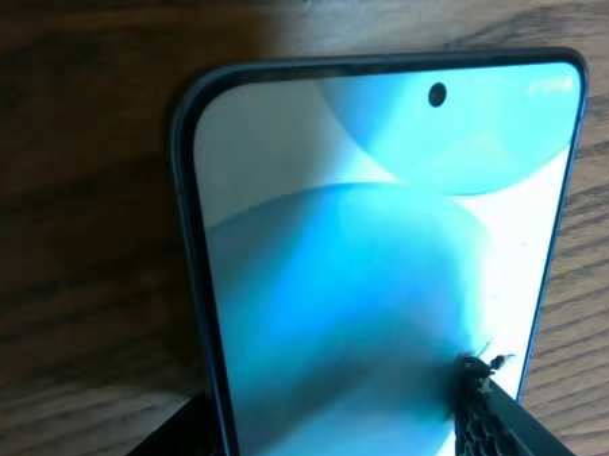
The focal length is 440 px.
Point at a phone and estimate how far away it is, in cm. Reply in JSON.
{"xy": [372, 169], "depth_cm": 7.3}
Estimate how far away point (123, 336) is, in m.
0.09
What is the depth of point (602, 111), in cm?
9.2
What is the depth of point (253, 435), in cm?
9.1
